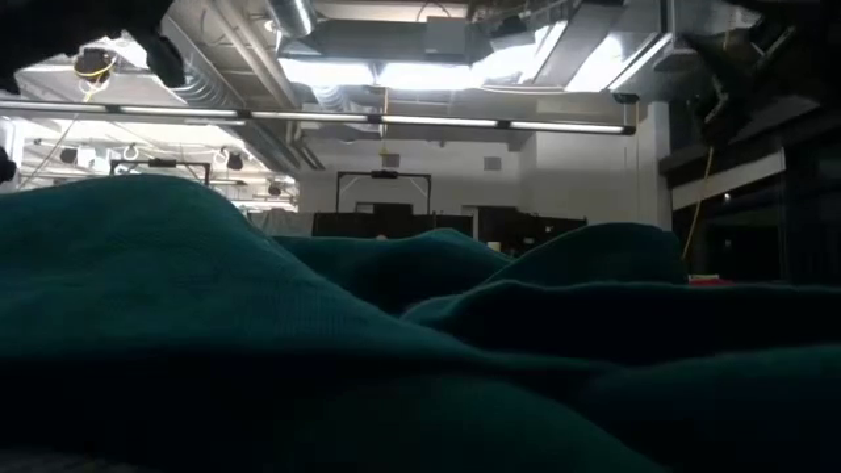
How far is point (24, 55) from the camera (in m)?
0.385
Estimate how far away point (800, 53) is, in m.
0.371
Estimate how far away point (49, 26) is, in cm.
37.0
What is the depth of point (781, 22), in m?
0.406
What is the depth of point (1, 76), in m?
0.383
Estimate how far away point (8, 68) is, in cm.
39.3
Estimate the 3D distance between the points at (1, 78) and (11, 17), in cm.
5.5
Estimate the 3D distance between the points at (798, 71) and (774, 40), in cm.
7.1
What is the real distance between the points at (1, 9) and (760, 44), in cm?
69.1
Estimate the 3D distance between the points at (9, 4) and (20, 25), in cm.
1.7
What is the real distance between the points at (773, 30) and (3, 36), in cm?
69.9
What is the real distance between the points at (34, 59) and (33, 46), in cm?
2.2
